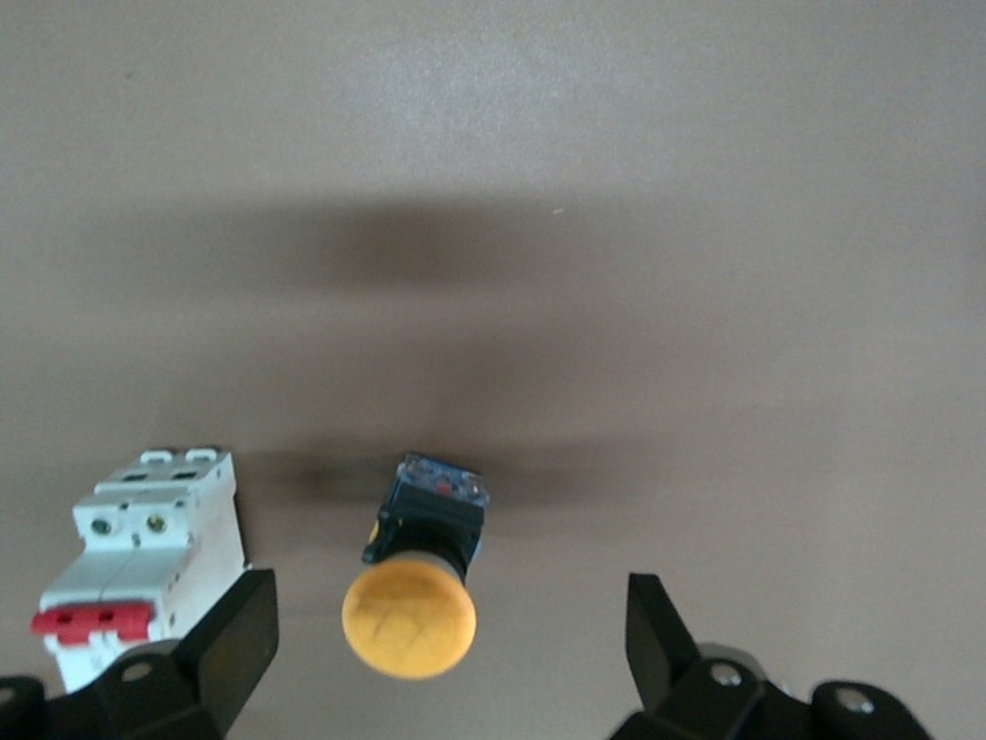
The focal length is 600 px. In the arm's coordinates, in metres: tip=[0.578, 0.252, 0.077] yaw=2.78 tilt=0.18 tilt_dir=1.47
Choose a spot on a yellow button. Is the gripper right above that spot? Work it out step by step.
Yellow button: pixel (412, 594)
Going straight down, the gripper lands at: (457, 564)
Error right in the image ≈ -0.013 m
Error up in the image ≈ -0.004 m
Image right, in the arm's axes = (cos(yaw), sin(yaw)) = (cos(2.78), sin(2.78)) = (-0.935, 0.354)
Image up, in the arm's axes = (-sin(yaw), cos(yaw)) = (-0.354, -0.935)
Move = error right × image right + error up × image up = -0.013 × (-0.935, 0.354) + (-0.004) × (-0.354, -0.935) = (0.014, -0.001) m
Target = tip + move = (0.578, 0.252) + (0.014, -0.001) = (0.592, 0.251) m
Length of the move = √(0.014² + (-0.001)²) = 0.014 m
Lined up (within 0.02 m)? 0.014 < 0.02, so yes
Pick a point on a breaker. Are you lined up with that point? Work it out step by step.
Breaker: pixel (139, 561)
Going straight down, the gripper lands at: (457, 564)
Error right in the image ≈ -0.102 m
Error up in the image ≈ -0.008 m
Image right, in the arm's axes = (cos(yaw), sin(yaw)) = (cos(2.78), sin(2.78)) = (-0.935, 0.354)
Image up, in the arm's axes = (-sin(yaw), cos(yaw)) = (-0.354, -0.935)
Move = error right × image right + error up × image up = -0.102 × (-0.935, 0.354) + (-0.008) × (-0.354, -0.935) = (0.098, -0.029) m
Target = tip + move = (0.578, 0.252) + (0.098, -0.029) = (0.676, 0.223) m
Length of the move = √(0.098² + (-0.029)²) = 0.102 m
Lined up (within 0.02 m)? 0.102 ≥ 0.02, so no
